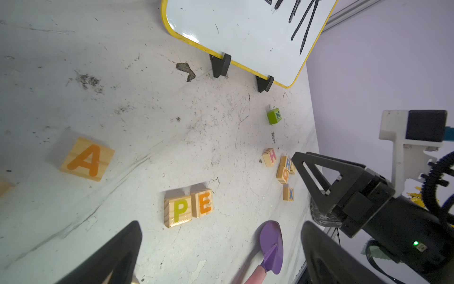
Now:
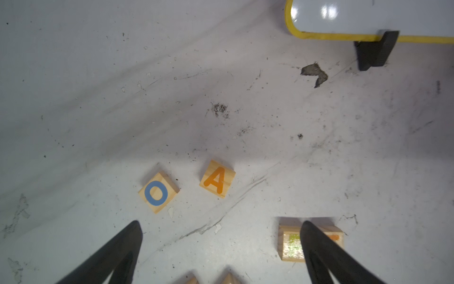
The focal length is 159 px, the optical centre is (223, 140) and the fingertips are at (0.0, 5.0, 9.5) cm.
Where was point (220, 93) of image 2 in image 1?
[89, 63]
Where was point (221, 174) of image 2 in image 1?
[95, 153]
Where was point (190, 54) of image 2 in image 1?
[37, 1]
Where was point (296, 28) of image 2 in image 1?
[171, 27]
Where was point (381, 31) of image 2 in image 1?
[223, 53]
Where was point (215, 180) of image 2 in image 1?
[86, 161]
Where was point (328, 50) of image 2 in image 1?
[194, 55]
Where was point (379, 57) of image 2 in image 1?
[222, 70]
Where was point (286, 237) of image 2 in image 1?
[172, 205]
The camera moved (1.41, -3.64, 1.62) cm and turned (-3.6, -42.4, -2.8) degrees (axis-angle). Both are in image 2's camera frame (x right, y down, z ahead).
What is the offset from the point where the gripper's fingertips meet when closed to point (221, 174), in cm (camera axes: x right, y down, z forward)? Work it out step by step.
Match in image 1: (95, 153)
Lens distortion: small
With the camera's turn undone = (95, 153) rotated by (3.6, 42.4, 2.8) degrees = (233, 139)
Shift in y = 139 - 174 = -35 px
Pixels from centre = 139 - 140 = -1 px
Depth = (focal length × move down - pixels from centre × move ahead) / shift = (159 × (-3.64) - (-1) × 1.62) / (-35) = (-578.76 - (-1.62)) / (-35) = -577.14 / (-35) = 16.5 cm
Right of the camera ≈ -0.2 cm
Down from the camera ≈ 3.3 cm
Offset = (right, down, depth) - fingertips = (-0.2, 3.3, 16.5) - (0.0, 5.0, 9.5) = (-0.2, -1.7, 7.0) cm
Is that point where the fingertips would close? no
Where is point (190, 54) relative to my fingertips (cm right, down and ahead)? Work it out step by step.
Match in image 1: (37, 1)
Lens distortion: small
With the camera's turn undone = (37, 1) rotated by (3.6, 42.4, 2.8) degrees = (205, 32)
Shift in y = 32 - 54 = -22 px
Pixels from centre = 32 - 140 = -108 px
Depth = (focal length × move down - pixels from centre × move ahead) / shift = (159 × (-3.64) - (-108) × 1.62) / (-22) = (-578.76 - (-174.96)) / (-22) = -403.8 / (-22) = 18.4 cm
Right of the camera ≈ -3.8 cm
Down from the camera ≈ -9.2 cm
Offset = (right, down, depth) - fingertips = (-3.8, -9.2, 18.4) - (0.0, 5.0, 9.5) = (-3.8, -14.2, 8.9) cm
Is that point where the fingertips would close? no
